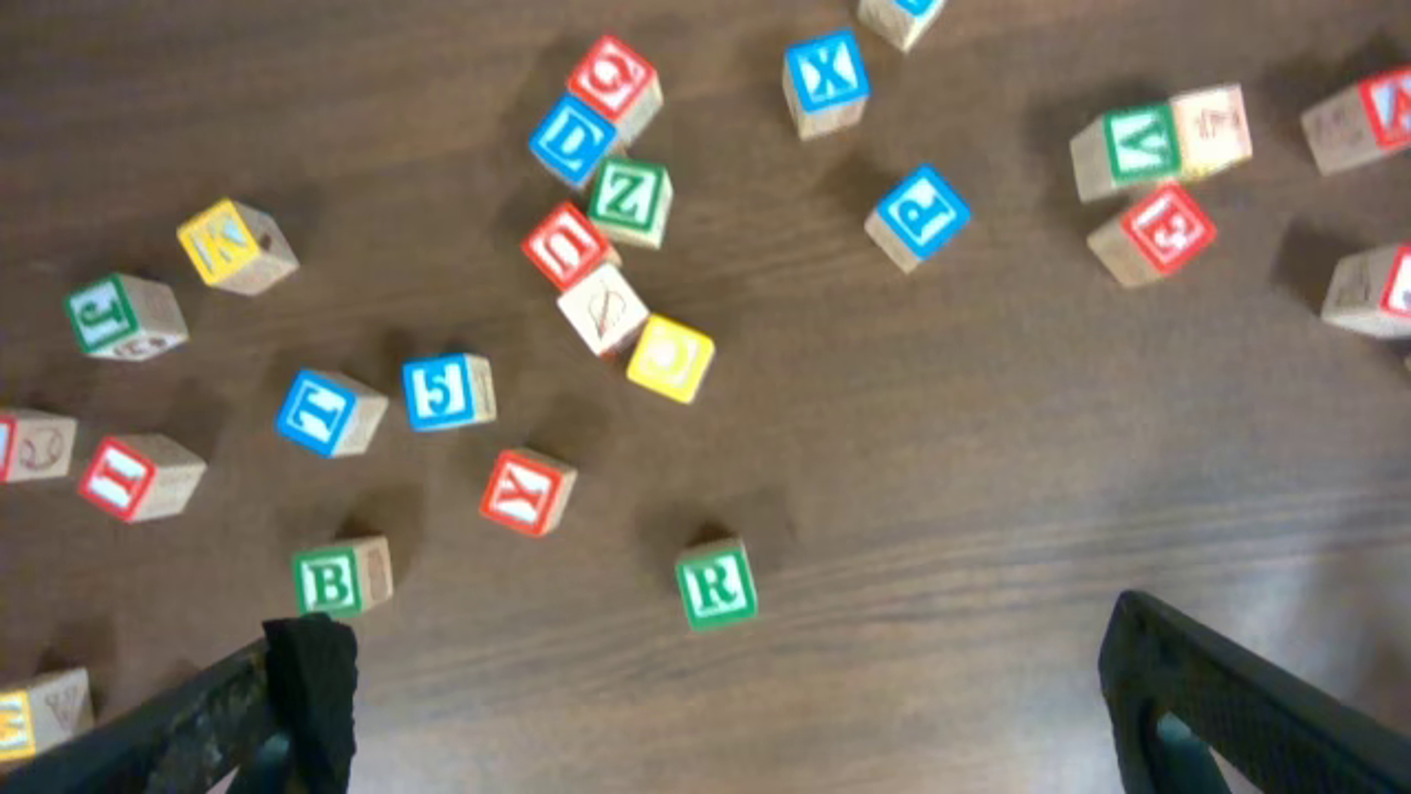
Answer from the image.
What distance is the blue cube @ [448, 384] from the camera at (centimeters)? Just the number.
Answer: 32.0
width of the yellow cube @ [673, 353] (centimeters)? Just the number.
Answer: 3.1
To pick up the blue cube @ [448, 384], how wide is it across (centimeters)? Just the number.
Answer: 3.7
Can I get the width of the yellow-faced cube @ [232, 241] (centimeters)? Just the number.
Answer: 4.1
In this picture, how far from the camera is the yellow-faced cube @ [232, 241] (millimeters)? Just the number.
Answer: 328
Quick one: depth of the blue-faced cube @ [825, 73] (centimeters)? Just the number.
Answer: 31.4
